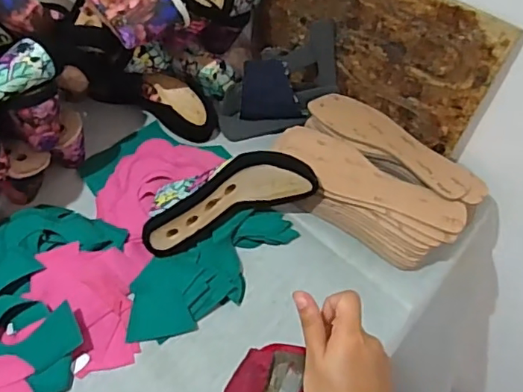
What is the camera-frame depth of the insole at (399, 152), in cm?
73.4
